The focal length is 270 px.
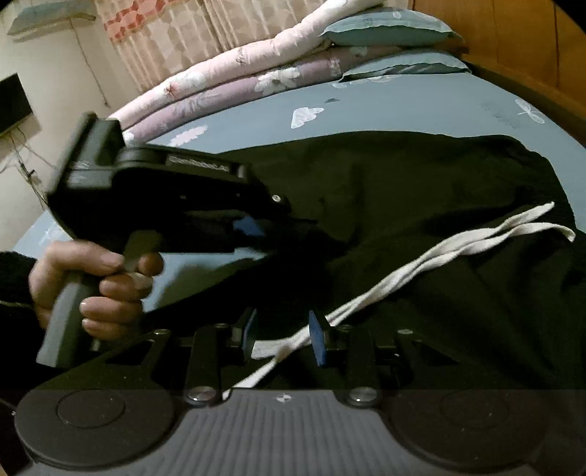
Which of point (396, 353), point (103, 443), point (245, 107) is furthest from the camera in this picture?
point (245, 107)

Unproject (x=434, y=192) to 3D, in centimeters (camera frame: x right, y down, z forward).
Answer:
(15.5, -6.6, 25.6)

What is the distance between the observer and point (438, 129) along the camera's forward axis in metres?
0.409

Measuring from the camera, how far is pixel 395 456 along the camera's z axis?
0.121 ft

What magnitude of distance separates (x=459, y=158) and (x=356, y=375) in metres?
0.332

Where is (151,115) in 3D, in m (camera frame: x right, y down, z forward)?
(-0.631, -0.642, 1.041)

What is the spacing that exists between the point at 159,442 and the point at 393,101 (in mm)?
712

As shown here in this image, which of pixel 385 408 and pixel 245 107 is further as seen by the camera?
pixel 245 107

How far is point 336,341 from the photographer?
0.313 ft

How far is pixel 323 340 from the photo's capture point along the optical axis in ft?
0.317

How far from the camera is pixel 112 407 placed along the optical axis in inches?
1.76

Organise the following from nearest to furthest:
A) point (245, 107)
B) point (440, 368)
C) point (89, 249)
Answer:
1. point (440, 368)
2. point (89, 249)
3. point (245, 107)

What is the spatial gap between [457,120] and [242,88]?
0.848 m

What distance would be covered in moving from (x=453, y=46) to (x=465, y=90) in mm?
358

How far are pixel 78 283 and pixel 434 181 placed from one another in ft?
1.139

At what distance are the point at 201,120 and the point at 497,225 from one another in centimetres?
107.5

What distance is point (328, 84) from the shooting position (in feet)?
2.691

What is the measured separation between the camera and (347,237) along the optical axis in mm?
250

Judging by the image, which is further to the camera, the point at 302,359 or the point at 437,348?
the point at 302,359

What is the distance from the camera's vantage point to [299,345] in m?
0.164

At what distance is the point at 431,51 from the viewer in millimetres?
696

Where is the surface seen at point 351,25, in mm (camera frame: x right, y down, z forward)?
(216, -777, 674)

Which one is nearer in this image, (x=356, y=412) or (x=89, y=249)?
(x=356, y=412)
